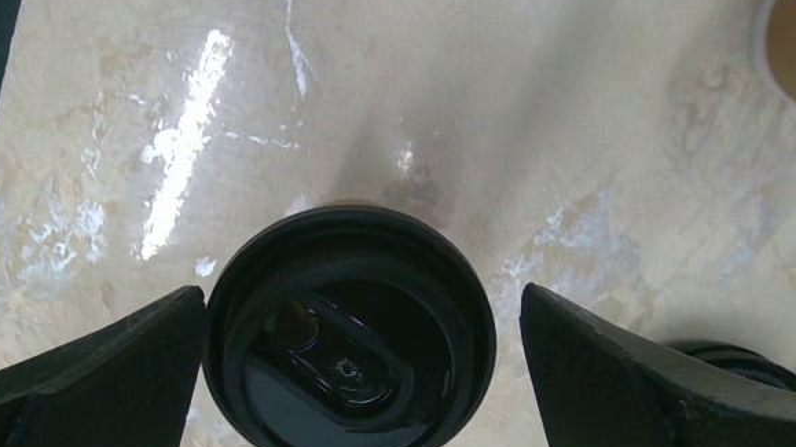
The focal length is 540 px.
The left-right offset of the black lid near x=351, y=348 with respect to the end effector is 0.3 centimeters to the left.
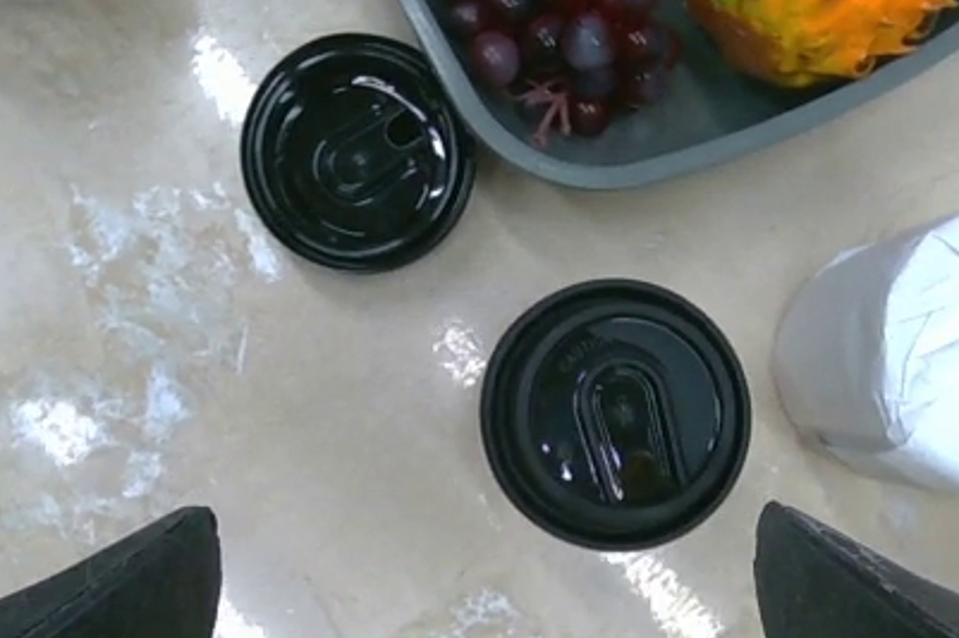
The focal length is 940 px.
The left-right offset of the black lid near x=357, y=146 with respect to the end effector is 5.4 centimeters to the left.
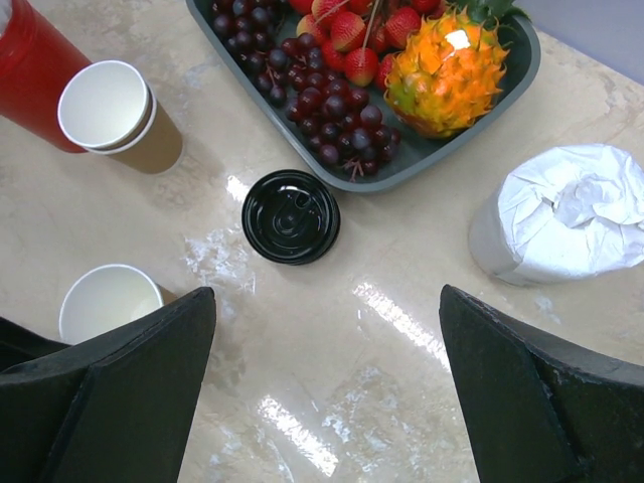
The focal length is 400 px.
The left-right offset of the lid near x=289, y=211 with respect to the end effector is 3.9 centimeters to the left.
